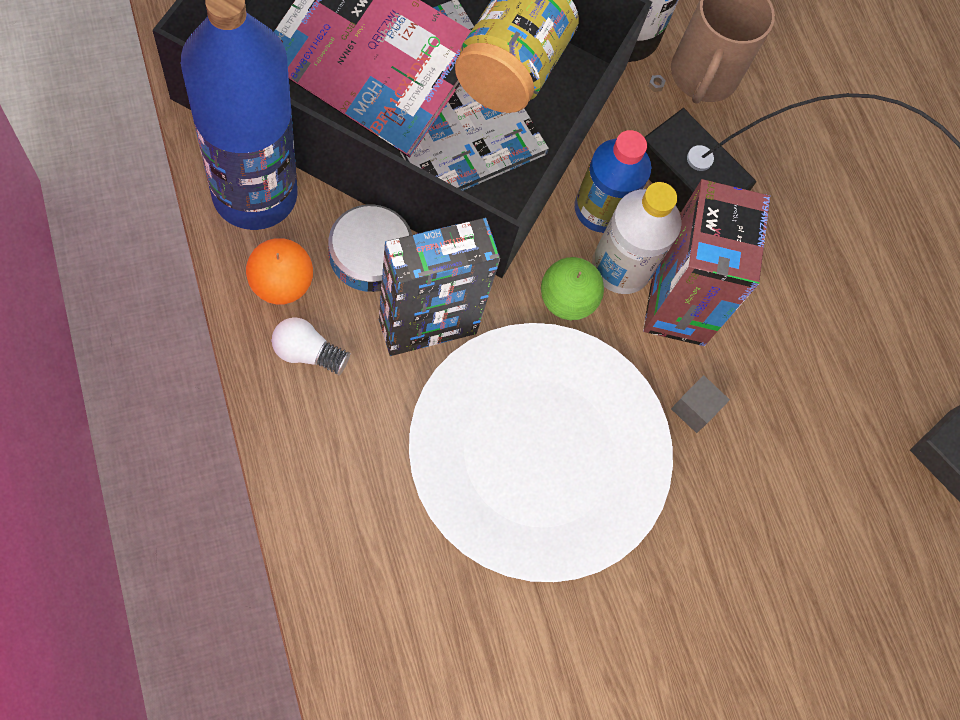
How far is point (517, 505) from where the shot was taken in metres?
1.08

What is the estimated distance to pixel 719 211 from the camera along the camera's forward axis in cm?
102.6

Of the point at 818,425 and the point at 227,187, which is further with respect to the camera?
the point at 818,425

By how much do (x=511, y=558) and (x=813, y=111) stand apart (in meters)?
0.63

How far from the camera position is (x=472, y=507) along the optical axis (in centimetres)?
106.7

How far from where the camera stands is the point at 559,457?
1.10 metres

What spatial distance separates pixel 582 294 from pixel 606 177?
0.384 feet

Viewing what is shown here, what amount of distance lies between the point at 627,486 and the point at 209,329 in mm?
438

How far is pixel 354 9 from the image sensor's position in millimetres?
1180

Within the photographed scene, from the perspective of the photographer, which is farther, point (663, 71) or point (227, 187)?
point (663, 71)

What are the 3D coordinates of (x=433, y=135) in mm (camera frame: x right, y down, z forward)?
(-49, -238, 1188)

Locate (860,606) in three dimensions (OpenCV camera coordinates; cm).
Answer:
(36.9, 23.9, 108.7)

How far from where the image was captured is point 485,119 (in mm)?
1202

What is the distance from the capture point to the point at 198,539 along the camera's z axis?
1.63 meters

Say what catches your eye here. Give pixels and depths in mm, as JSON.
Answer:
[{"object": "box", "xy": [708, 263], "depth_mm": 1007}, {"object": "book", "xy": [375, 62], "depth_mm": 1166}]

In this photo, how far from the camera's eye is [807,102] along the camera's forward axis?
1.06 metres

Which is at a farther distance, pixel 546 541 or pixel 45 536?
pixel 45 536

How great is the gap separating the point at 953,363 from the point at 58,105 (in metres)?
1.42
